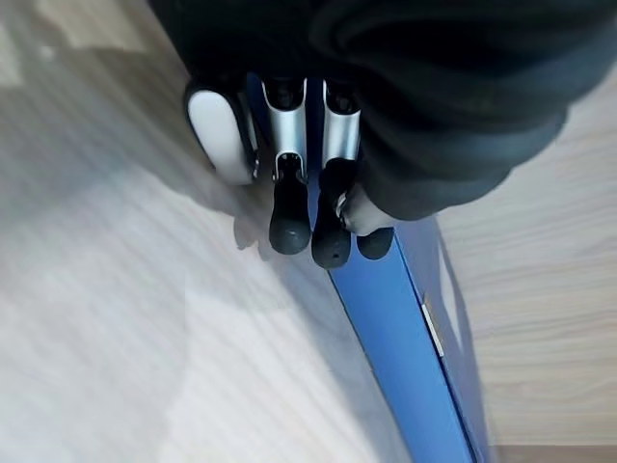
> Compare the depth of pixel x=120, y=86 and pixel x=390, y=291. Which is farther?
pixel x=390, y=291
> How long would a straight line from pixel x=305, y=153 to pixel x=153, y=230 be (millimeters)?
67
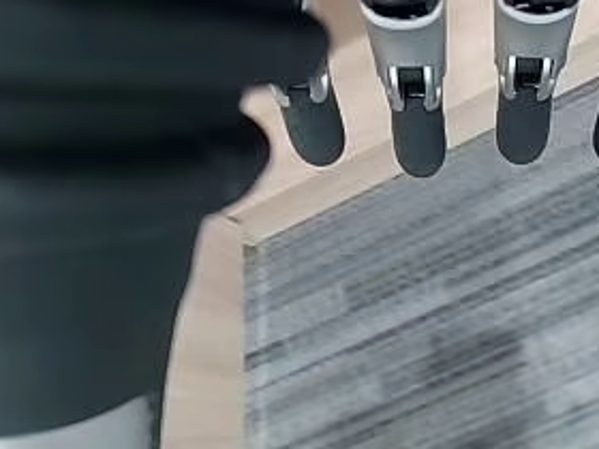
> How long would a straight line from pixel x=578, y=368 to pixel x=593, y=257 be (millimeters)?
102
